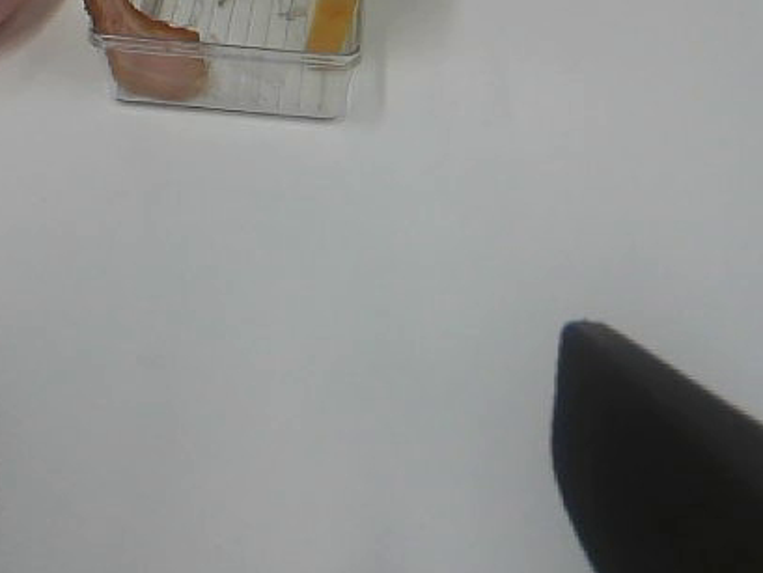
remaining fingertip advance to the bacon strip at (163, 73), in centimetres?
34.4 centimetres.

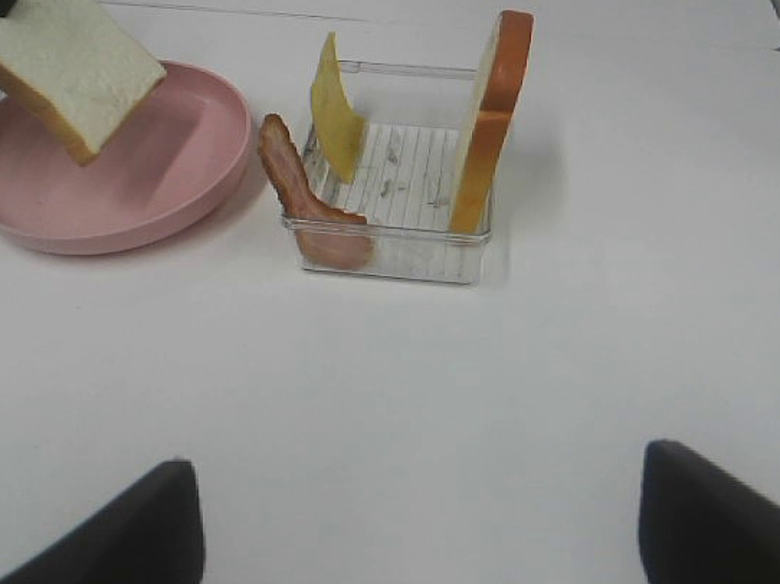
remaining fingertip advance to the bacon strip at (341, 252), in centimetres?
34.6 centimetres.

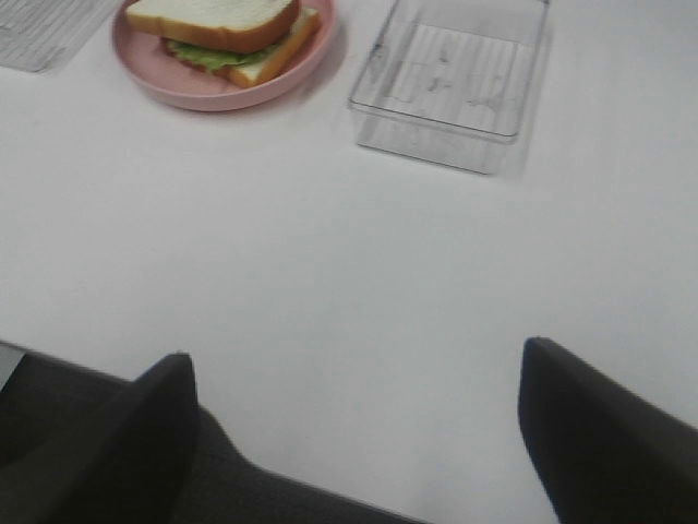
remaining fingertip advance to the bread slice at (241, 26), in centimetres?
38.4 centimetres.

